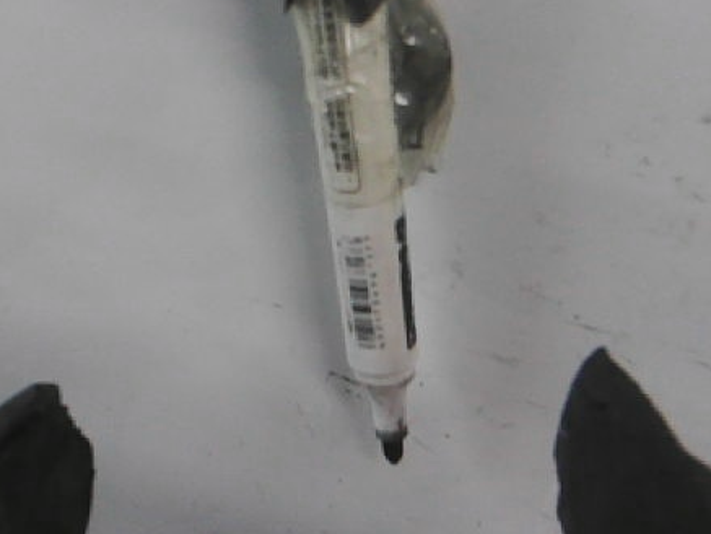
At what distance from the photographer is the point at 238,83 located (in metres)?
0.17

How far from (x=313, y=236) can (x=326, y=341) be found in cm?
2.6

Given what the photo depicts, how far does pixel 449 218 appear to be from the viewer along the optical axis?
171 millimetres

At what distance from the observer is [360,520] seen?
0.673 feet

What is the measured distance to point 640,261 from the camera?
0.547ft

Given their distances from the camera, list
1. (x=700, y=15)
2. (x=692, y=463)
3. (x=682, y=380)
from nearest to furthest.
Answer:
(x=692, y=463) < (x=700, y=15) < (x=682, y=380)

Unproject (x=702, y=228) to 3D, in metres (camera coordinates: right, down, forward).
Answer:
(0.069, -0.008, 0.162)

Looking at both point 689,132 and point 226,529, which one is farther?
point 226,529

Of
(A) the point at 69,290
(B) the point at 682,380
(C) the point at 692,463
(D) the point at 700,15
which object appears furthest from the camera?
(A) the point at 69,290

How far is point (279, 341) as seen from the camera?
0.19 m

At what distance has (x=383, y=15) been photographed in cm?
13.8

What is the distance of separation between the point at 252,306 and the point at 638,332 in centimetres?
8.6

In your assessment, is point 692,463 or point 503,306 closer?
point 692,463

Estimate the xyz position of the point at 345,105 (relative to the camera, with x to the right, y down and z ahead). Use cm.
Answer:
(-0.2, -2.9, 14.0)

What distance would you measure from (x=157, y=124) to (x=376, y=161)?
58 millimetres

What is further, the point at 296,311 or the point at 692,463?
the point at 296,311

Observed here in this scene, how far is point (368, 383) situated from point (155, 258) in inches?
2.41

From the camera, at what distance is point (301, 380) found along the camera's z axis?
0.19 m

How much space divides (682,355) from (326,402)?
80 millimetres

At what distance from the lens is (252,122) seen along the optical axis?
0.17m

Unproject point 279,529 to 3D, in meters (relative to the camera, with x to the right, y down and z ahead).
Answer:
(-0.020, 0.070, 0.211)

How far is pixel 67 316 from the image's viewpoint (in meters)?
0.20

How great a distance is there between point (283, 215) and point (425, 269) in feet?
0.11
